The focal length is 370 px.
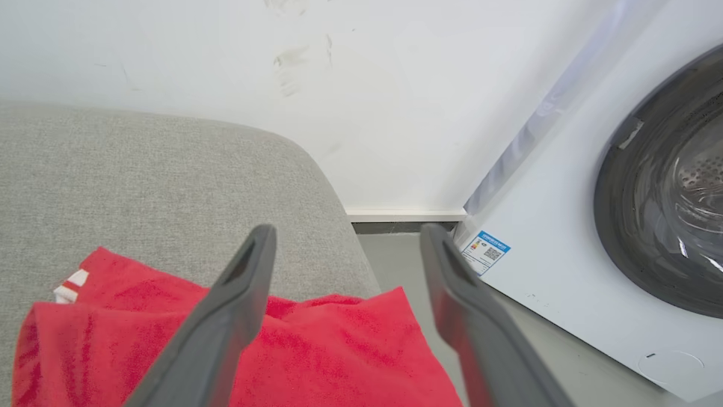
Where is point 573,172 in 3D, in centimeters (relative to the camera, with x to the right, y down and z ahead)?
(40.4, -6.0, 71.4)

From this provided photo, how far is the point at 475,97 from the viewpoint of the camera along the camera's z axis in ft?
2.211

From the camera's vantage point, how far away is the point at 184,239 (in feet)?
0.797

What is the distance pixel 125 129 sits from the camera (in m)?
0.310

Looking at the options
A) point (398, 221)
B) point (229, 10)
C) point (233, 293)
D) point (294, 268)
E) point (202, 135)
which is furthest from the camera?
point (398, 221)

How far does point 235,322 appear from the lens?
0.249 feet

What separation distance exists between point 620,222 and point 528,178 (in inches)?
7.47

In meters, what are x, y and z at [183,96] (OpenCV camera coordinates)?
(-0.237, -0.142, 0.475)

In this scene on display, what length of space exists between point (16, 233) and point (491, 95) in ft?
2.271

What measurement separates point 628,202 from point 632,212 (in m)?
0.023

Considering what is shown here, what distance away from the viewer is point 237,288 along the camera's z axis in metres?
0.081

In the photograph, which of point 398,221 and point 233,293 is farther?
point 398,221

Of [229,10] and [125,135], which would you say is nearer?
[125,135]

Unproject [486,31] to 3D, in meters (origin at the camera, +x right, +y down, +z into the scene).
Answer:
(0.196, -0.271, 0.587)

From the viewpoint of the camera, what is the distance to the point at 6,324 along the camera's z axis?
16.1 centimetres

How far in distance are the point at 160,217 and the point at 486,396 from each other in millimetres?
248

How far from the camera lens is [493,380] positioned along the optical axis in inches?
2.49

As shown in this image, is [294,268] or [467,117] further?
[467,117]

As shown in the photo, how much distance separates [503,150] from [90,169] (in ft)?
2.394

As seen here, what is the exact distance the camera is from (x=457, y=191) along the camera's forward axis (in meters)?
0.844

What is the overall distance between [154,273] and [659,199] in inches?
31.32

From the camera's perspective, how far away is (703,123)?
573 mm

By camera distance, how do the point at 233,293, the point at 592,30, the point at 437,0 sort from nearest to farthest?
1. the point at 233,293
2. the point at 437,0
3. the point at 592,30
